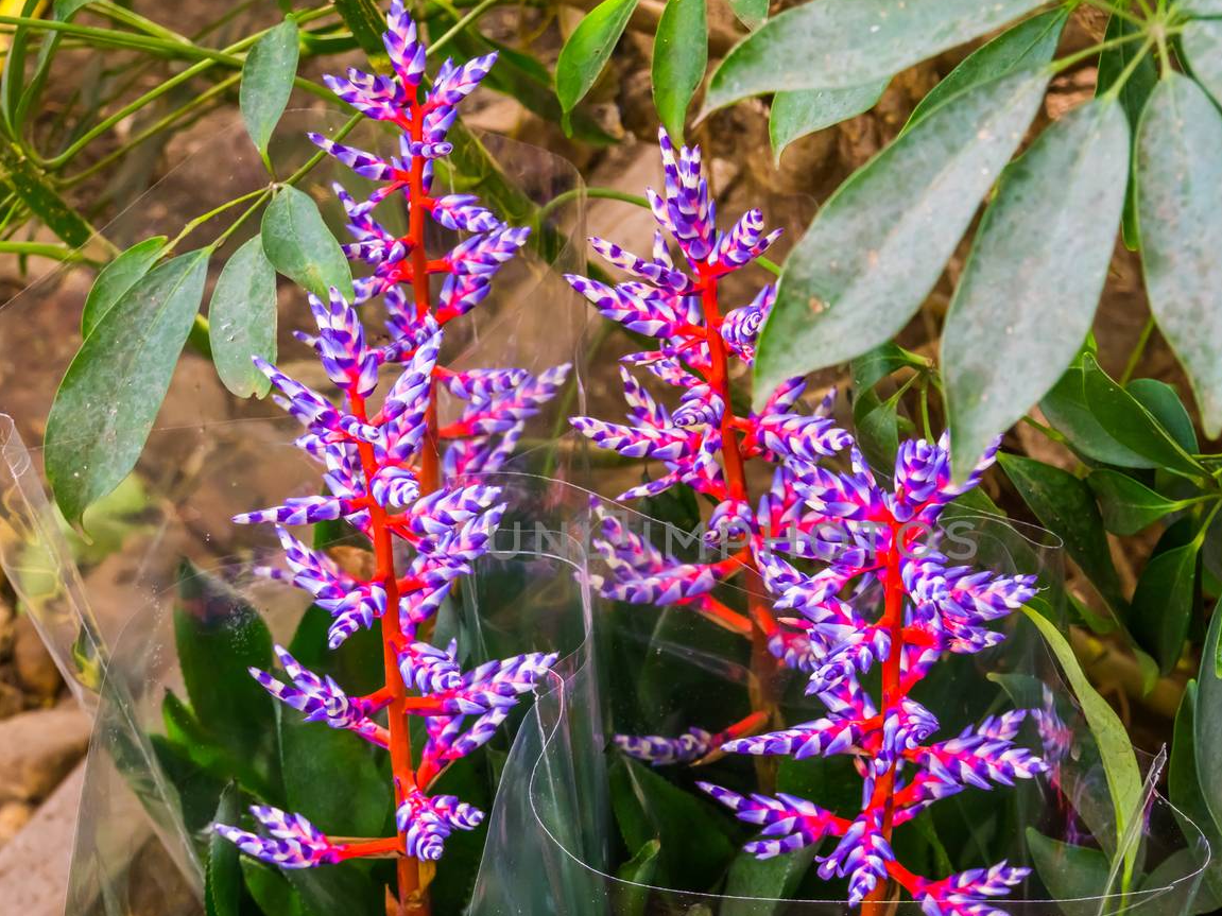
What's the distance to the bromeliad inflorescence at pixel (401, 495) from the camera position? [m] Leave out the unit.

0.816

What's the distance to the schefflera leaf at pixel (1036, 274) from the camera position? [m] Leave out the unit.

0.653

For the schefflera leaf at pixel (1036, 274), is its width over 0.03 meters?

Yes.

